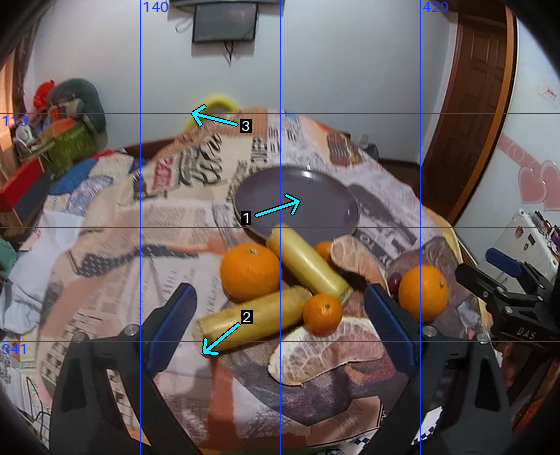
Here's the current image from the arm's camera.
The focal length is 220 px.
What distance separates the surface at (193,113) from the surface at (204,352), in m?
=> 1.522 m
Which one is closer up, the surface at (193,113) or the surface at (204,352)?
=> The surface at (204,352)
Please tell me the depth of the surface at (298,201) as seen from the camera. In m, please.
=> 0.345 m
